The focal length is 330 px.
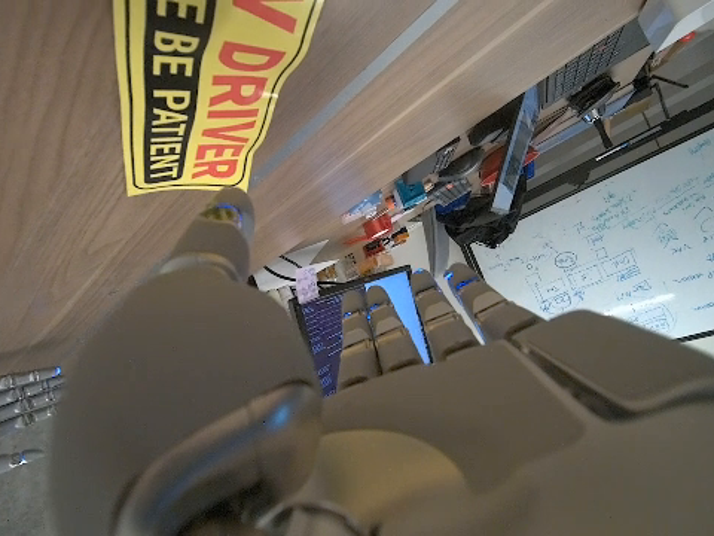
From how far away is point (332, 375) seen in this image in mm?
811

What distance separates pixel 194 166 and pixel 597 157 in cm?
187.6

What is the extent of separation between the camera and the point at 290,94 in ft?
0.82

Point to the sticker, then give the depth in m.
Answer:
[207,93], 0.209 m

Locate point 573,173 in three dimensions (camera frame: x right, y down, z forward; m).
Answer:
(1.035, -0.413, 1.672)

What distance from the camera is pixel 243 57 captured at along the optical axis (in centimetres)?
19.8

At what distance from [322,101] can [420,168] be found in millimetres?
429

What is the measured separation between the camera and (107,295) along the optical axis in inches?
17.85

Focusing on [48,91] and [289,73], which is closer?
[48,91]

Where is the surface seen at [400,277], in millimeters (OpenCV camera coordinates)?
(155, 35, 1205)

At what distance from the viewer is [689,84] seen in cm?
150.4

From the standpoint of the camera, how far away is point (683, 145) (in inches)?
58.95

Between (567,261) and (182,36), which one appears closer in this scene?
(182,36)

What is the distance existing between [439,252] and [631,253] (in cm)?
85.7

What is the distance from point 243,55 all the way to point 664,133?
1.98 m

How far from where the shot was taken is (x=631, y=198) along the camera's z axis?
1.59 m

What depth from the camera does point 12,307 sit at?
0.36 meters

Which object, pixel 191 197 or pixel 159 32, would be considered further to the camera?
pixel 191 197
